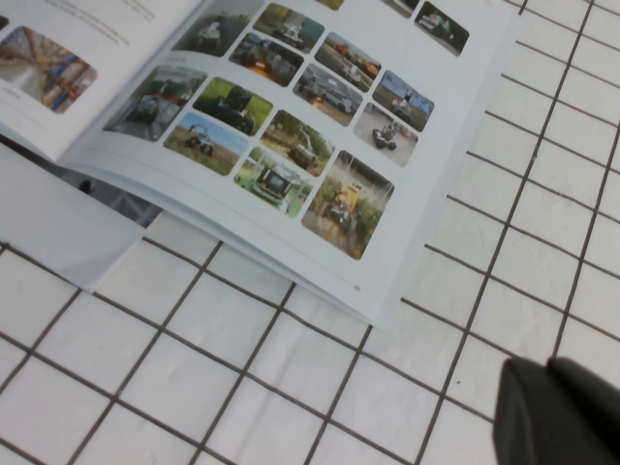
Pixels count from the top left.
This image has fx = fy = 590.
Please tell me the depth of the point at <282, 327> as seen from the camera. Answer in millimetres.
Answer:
311 millimetres
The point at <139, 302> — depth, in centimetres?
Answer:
30.5 centimetres
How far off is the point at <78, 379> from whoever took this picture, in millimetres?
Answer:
285 millimetres
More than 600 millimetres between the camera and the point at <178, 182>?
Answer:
Nope
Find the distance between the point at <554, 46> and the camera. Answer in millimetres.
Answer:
442 millimetres
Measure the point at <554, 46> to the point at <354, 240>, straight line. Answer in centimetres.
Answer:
24.2 centimetres
